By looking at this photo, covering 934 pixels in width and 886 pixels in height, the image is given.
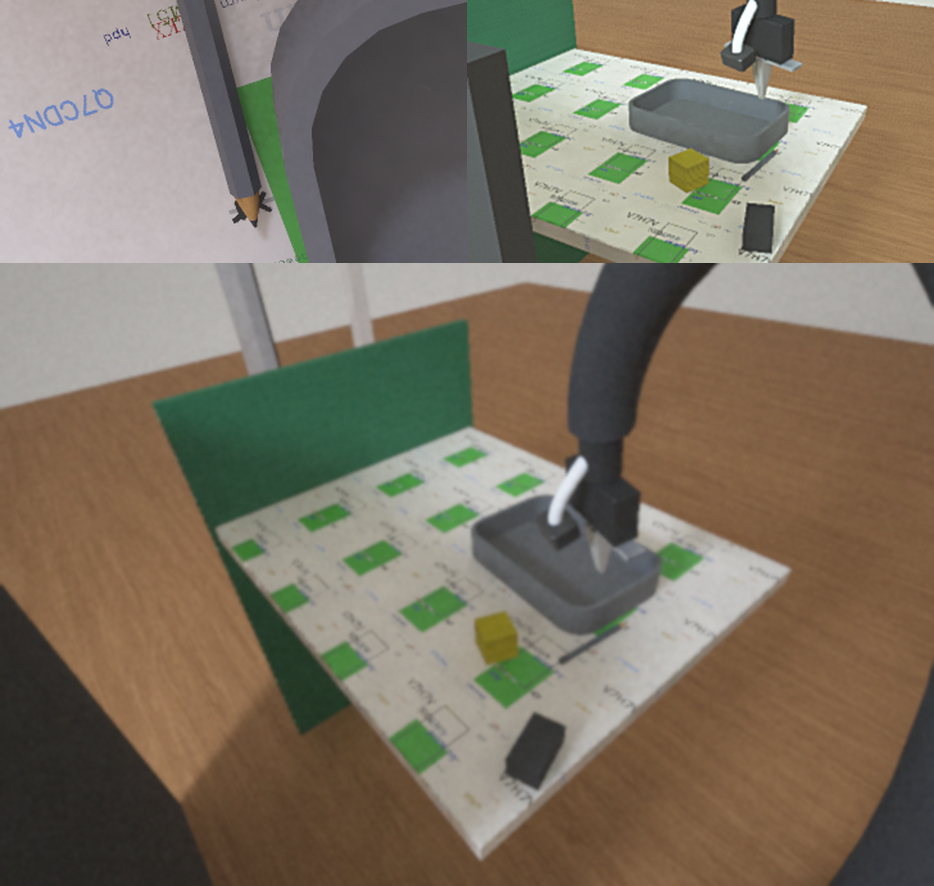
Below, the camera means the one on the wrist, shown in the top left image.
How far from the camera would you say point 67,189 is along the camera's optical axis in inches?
8.69

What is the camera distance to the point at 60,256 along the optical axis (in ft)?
0.759

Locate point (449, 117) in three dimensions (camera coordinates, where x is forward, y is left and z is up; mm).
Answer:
(208, -70, 5)

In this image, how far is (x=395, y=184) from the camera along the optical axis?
0.218 metres

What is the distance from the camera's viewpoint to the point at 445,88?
20.4 centimetres

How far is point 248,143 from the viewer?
0.207 metres

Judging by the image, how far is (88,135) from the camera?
0.213m

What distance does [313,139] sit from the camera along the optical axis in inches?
8.29

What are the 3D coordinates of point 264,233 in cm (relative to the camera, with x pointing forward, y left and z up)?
(22.9, -1.1, -3.5)

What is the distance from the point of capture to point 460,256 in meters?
0.230

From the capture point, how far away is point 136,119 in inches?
8.30
